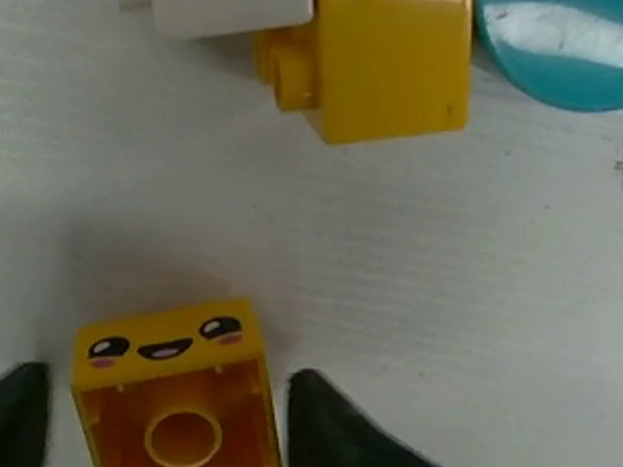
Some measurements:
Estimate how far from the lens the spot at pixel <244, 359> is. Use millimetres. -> Approximately 127 millimetres.
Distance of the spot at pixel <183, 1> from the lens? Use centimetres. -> 9.5 centimetres, roughly.
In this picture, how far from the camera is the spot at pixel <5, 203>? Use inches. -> 5.1 inches from the camera.
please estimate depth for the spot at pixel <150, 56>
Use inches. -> About 5.0 inches from the camera.
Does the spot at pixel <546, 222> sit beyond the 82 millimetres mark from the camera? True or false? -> true
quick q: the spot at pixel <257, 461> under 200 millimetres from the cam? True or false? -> true
